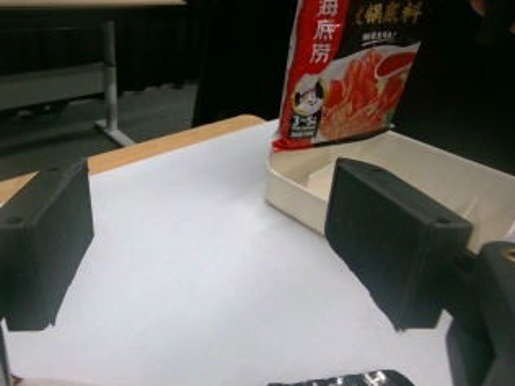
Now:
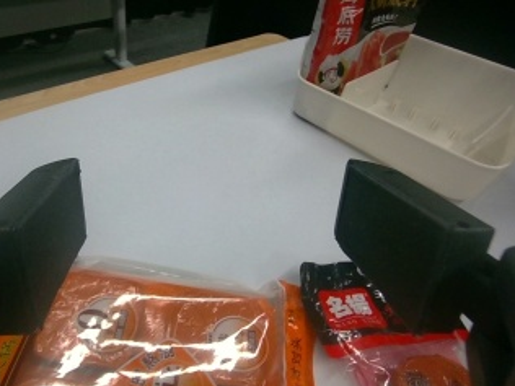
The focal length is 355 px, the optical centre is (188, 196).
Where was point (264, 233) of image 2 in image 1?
[230, 344]
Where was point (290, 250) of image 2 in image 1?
[255, 365]
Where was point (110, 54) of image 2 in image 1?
[101, 124]
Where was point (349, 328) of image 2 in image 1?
out of view
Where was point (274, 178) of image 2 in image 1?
[243, 275]
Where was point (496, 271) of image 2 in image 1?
on the gripper
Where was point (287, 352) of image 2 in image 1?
out of view
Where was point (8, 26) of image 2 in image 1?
[3, 101]
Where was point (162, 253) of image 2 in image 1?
[116, 372]
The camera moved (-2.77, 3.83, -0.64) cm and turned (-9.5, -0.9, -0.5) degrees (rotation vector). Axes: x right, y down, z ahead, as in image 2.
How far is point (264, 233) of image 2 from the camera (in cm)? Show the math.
In image 1: (230, 344)
Lens distortion: small
Corrected for the turn = (230, 344) rotated by (9.5, 0.9, 0.5) degrees = (232, 279)
Shift in y = 279 - 233 = 46 px
Pixels from centre = 279 - 196 = 83 px
Depth = (focal length * move down - pixels from centre * move ahead) / shift = (355 * 3.83 - 83 * (-0.64)) / 46 = (1359.65 - (-53.12)) / 46 = 1412.77 / 46 = 30.7 cm
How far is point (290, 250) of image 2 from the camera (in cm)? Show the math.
In image 1: (255, 365)
Lens distortion: small
Corrected for the turn = (255, 365) rotated by (9.5, 0.9, 0.5) degrees = (255, 298)
Shift in y = 298 - 250 = 48 px
Pixels from centre = 298 - 196 = 102 px
Depth = (focal length * move down - pixels from centre * move ahead) / shift = (355 * 3.83 - 102 * (-0.64)) / 48 = (1359.65 - (-65.28)) / 48 = 1424.93 / 48 = 29.7 cm
